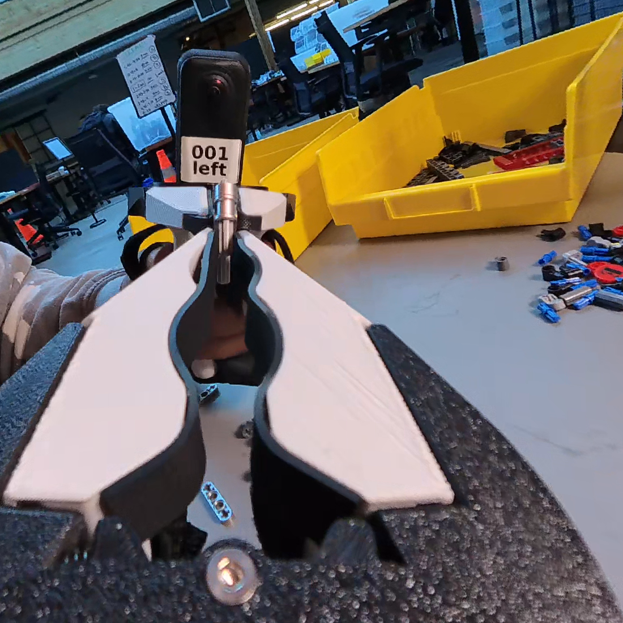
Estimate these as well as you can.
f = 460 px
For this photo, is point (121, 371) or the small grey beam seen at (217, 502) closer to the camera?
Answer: Point (121, 371)
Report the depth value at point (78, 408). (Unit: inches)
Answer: 2.8 in
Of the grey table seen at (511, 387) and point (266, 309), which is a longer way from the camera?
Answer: The grey table seen at (511, 387)
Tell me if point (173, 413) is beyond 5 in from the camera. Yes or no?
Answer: No
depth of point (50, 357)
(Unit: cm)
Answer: 8.0 cm
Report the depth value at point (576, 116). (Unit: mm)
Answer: 349 mm
